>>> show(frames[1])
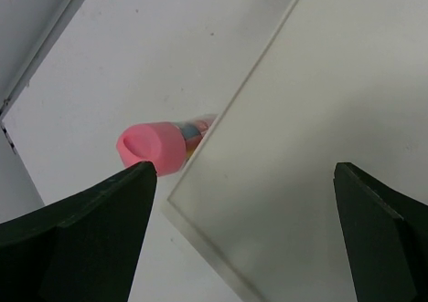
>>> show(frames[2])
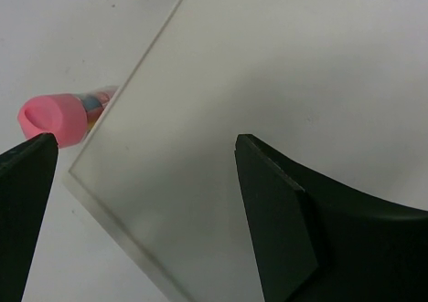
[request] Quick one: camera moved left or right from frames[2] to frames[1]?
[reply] left
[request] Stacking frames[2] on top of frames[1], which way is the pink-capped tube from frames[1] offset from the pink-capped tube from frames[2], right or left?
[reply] right
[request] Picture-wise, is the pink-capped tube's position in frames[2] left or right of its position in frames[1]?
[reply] left
